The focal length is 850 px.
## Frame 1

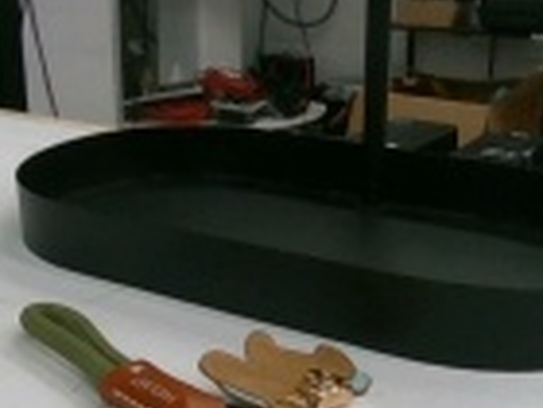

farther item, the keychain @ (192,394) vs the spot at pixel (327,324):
The spot at pixel (327,324).
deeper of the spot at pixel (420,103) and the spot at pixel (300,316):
The spot at pixel (420,103).
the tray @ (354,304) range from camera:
286 mm.
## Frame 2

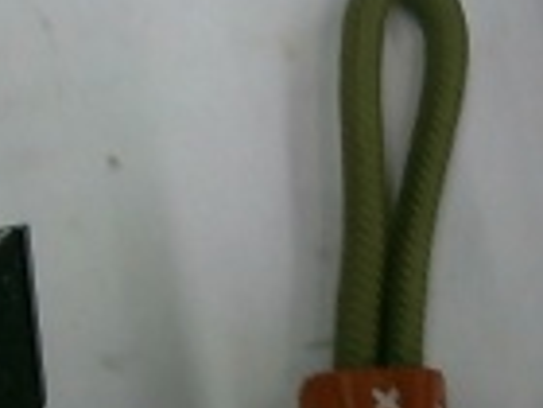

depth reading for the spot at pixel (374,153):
135 mm.
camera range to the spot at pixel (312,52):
146 mm.
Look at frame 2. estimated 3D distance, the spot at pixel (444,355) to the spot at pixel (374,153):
35 mm.
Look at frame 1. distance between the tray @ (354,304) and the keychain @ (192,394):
77 mm.
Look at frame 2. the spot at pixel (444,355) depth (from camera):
137 mm.
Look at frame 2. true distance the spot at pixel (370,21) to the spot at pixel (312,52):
12 mm.
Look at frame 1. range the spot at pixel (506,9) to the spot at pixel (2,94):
1945 mm.
